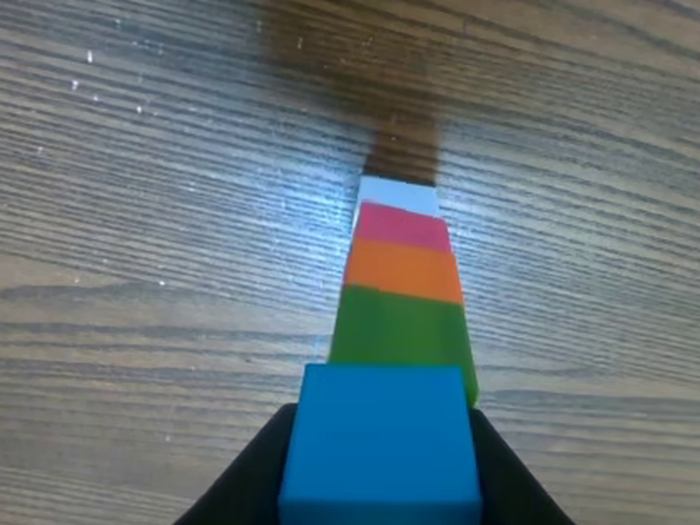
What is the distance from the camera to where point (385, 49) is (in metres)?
0.163

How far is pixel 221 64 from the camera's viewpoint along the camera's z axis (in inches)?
6.66

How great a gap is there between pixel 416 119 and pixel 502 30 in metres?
0.036

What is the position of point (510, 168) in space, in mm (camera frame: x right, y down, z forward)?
(53, -31, 177)

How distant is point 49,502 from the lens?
0.276 meters

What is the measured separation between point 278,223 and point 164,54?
6.3cm

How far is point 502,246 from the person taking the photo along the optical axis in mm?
191

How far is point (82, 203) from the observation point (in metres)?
0.195

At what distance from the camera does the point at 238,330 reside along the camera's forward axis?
21.6 centimetres

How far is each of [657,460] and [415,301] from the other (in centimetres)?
19.0

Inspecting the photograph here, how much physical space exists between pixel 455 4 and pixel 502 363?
0.434 feet

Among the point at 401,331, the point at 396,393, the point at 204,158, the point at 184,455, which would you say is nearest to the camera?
the point at 396,393

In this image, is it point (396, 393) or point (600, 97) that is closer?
point (396, 393)

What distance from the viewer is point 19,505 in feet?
0.914

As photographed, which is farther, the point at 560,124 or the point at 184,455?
the point at 184,455

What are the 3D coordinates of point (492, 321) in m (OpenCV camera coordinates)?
(0.054, 0.023, 0.206)

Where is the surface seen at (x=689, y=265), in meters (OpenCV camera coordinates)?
(0.121, 0.001, 0.189)

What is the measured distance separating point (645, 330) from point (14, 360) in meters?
0.254

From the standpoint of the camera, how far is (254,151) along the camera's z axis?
0.595 ft

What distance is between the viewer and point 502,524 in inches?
2.48

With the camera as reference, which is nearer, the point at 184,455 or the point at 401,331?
the point at 401,331

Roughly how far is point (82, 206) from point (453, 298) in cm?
14.3

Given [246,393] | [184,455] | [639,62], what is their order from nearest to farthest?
[639,62]
[246,393]
[184,455]
